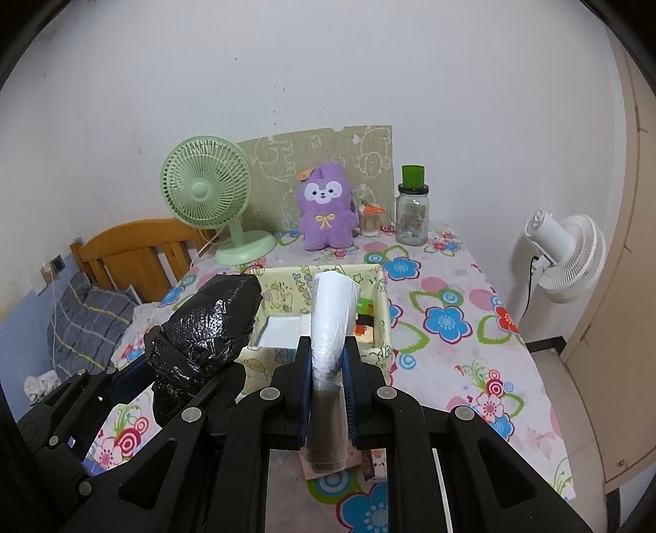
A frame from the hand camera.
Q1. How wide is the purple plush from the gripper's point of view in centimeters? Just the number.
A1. 12.4

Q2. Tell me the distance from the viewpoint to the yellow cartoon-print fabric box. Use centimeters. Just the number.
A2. 36.4

